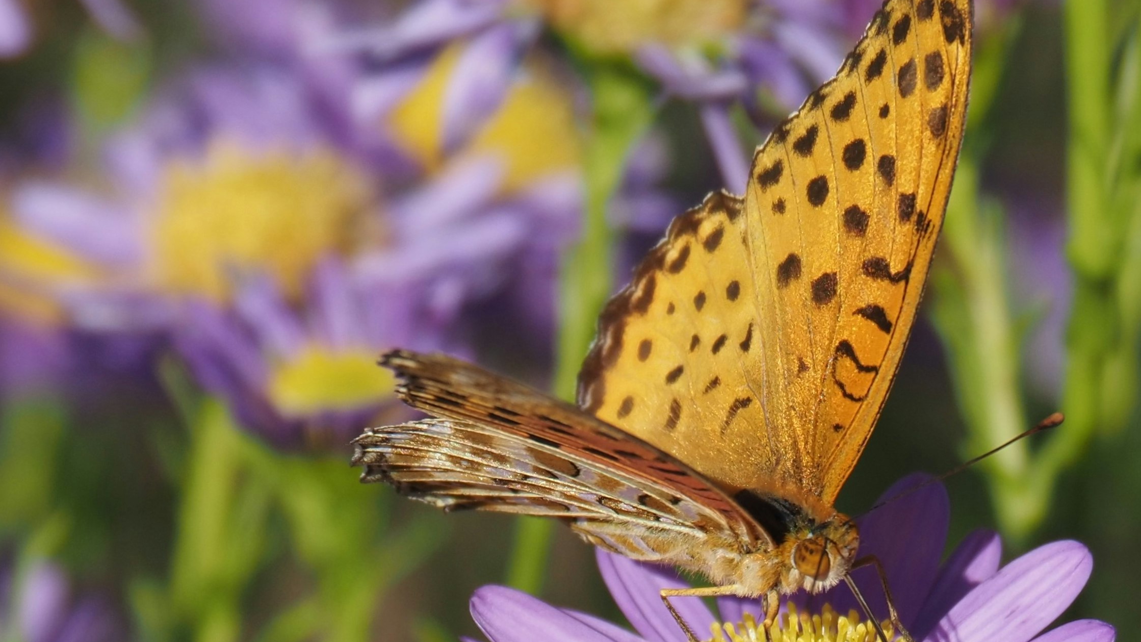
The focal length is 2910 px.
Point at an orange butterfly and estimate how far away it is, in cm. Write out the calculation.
Position in the image: (731, 340)
Endpoints: (567, 522), (972, 11)
Size in pixels = √((972 − 567)² + (522 − 11)²) = 652 px
Physical size ≈ 3.8 cm
Depth = focal length × physical size / size in pixels = 2910 × 3.8 / 652 = 17.0 cm
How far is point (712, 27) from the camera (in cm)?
19.5
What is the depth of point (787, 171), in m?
0.170
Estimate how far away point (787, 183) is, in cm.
17.0
